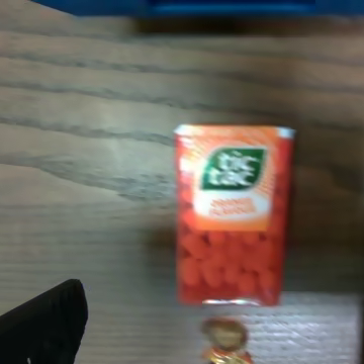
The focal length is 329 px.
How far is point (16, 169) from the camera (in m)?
0.124
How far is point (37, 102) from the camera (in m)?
0.121
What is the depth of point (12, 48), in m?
0.118
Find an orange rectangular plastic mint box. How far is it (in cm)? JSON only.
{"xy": [233, 213], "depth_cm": 11.0}
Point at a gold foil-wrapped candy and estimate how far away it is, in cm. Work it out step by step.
Position in the image: (226, 339)
Opposite edges: (210, 343), (246, 338)
Span in pixels = √((246 - 210)² + (343 - 338)²) = 36 px
Real span ≈ 1.5 cm
Depth = focal length · real span / span in pixels = 329 · 1.5 / 36 = 13.7 cm
